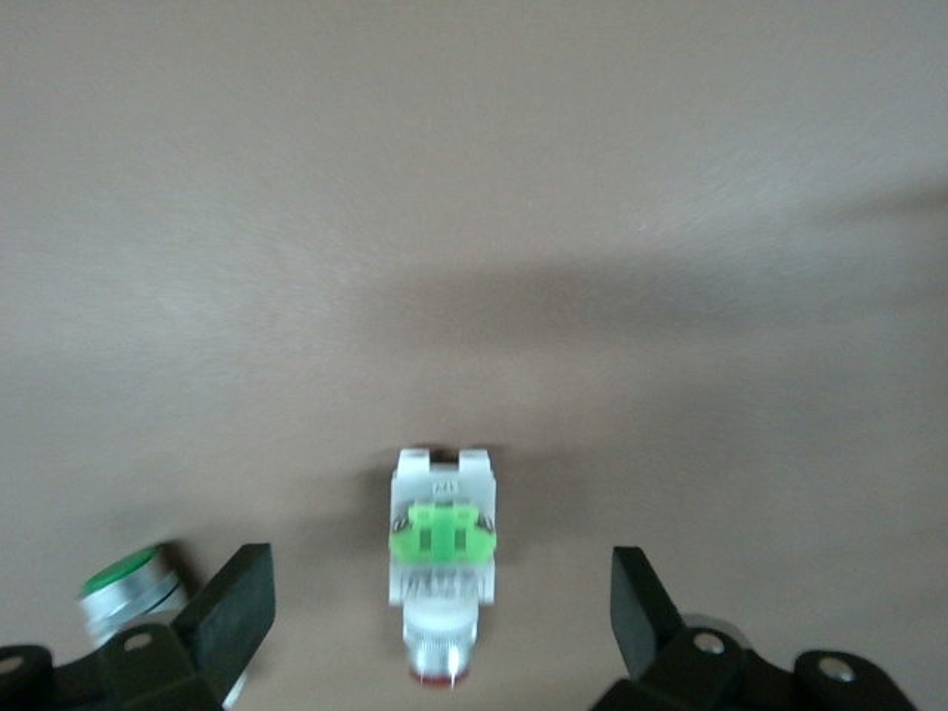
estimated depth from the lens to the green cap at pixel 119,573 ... 7.6 inches
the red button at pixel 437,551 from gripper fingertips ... 1.2 inches
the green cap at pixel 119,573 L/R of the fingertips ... Left
